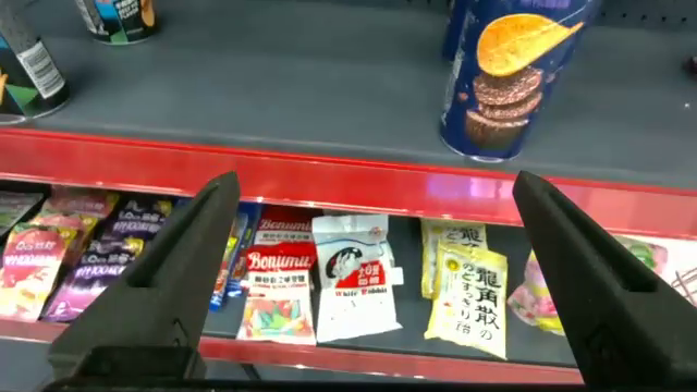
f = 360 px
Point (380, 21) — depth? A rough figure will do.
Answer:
Looks like 436 mm.
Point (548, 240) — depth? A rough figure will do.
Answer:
Looks like 104 mm.
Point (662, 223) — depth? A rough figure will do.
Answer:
Looks like 269 mm.
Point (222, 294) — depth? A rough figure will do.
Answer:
Looks like 600 mm.
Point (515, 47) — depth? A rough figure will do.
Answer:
Looks like 203 mm.
